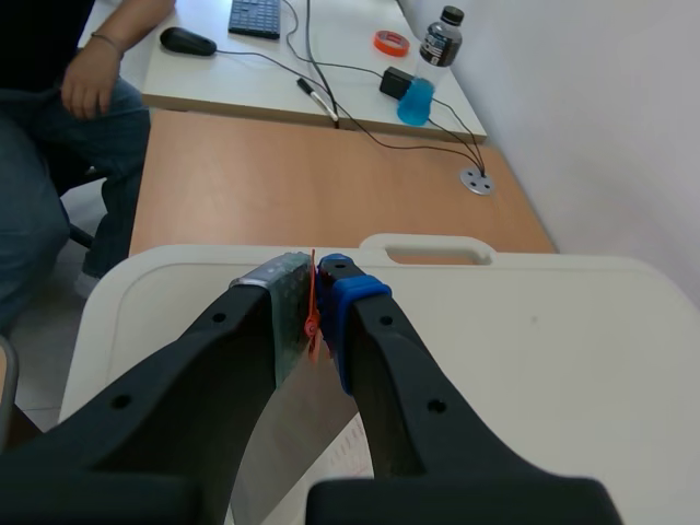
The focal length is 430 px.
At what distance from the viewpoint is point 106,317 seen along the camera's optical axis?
267mm

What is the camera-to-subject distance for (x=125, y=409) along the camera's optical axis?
61 millimetres

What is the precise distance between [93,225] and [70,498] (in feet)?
4.836

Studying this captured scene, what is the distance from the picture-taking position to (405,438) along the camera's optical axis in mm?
61

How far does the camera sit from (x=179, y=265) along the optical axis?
0.302 meters

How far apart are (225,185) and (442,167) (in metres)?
0.407

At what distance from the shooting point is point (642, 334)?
1.247 feet

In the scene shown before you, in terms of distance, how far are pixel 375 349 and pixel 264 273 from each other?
1.62 inches

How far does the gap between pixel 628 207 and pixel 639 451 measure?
1.461ft

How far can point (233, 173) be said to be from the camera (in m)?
0.671

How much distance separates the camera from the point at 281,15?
101.7cm

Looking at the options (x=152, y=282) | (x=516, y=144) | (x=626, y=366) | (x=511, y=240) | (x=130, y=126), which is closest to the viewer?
(x=152, y=282)

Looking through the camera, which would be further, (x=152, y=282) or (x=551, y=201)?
(x=551, y=201)

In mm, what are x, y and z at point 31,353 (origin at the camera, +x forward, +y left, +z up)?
(1059, 817, -236)

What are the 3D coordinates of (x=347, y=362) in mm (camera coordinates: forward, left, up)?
(104, 2, -25)

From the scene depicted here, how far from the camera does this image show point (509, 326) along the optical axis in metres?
0.347

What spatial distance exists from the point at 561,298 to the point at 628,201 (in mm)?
361

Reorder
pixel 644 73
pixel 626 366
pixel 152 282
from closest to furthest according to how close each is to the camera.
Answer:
pixel 152 282, pixel 626 366, pixel 644 73

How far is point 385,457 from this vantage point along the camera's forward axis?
0.074m

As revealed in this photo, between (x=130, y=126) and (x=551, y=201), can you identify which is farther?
(x=130, y=126)

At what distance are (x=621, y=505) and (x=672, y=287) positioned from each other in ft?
0.824

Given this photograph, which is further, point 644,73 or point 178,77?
point 178,77

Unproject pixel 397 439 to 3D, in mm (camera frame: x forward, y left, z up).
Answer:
(66, -6, -28)
